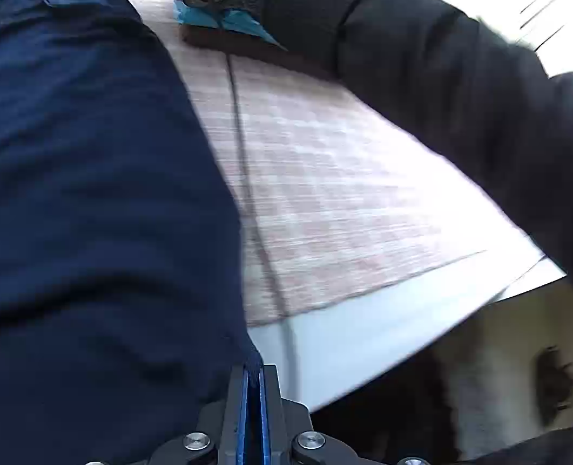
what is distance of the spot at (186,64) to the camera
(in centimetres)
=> It's roughly 26.9 centimeters from the lens.
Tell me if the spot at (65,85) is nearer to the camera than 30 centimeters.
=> Yes.
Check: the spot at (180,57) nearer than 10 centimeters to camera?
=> No.
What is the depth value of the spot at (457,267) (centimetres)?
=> The spot at (457,267) sits about 35.2 centimeters away.
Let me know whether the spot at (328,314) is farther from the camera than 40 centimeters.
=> No.
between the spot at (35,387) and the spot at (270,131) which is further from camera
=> Probably the spot at (270,131).
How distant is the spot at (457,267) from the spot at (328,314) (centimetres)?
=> Around 21.6 centimeters, point to point.
